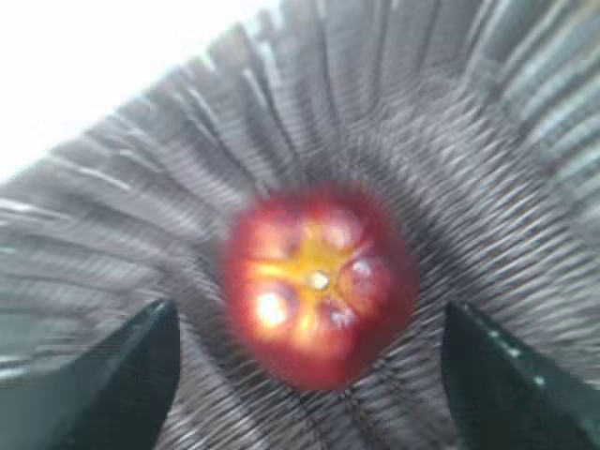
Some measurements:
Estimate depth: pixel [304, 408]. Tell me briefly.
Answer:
Pixel [304, 408] has a depth from the camera of 19.2 cm.
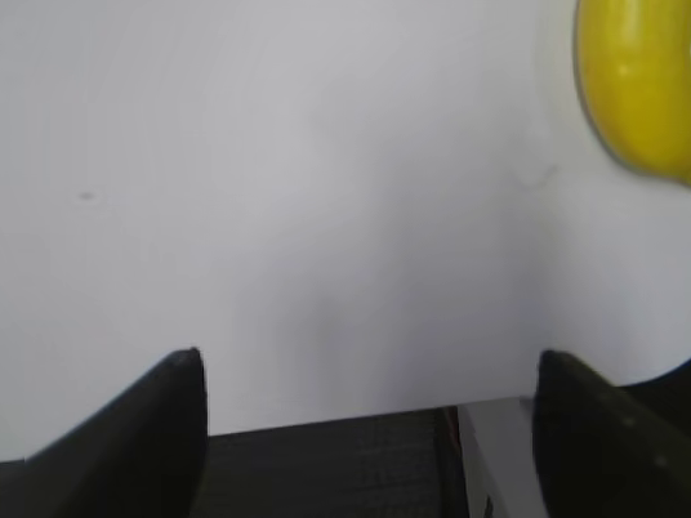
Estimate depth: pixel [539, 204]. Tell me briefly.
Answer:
Pixel [539, 204] has a depth from the camera of 22.9 cm.
